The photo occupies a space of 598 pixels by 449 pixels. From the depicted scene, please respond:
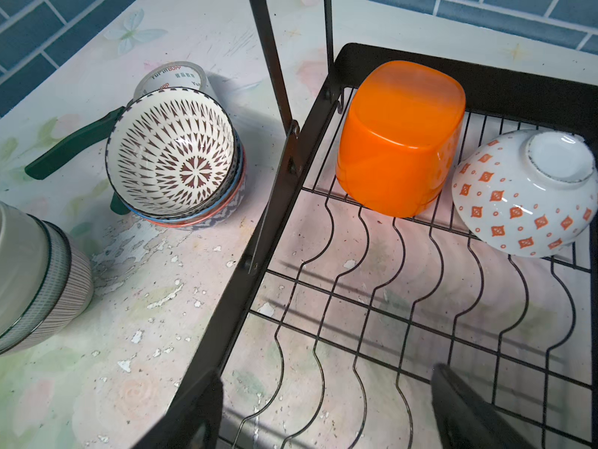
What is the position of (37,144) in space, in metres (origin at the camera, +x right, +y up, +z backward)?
(-0.367, 0.106, -0.405)

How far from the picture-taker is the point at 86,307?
274 millimetres

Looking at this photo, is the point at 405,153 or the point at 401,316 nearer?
the point at 405,153

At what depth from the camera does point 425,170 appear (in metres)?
0.20

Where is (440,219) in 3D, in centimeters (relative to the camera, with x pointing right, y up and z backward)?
(15.1, 0.4, -25.6)

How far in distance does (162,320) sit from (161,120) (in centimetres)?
18.7

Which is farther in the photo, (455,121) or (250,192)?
(250,192)

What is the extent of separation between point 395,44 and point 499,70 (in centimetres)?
18.7

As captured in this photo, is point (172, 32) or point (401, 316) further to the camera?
point (172, 32)

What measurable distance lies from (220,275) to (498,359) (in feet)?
0.87

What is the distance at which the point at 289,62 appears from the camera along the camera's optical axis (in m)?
0.40

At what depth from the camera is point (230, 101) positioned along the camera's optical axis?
381 mm

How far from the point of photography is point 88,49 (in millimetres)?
484

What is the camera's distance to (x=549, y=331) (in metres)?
0.20

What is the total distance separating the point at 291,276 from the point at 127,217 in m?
0.23

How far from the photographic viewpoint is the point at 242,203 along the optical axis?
0.31 m

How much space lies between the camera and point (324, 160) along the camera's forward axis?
308 mm

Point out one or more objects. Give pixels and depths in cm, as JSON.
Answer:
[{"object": "white tape roll", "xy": [176, 77], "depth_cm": 36.8}, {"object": "black-and-white patterned bowl", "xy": [172, 156], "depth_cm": 28.5}, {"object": "orange bowl", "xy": [397, 143], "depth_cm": 18.6}]
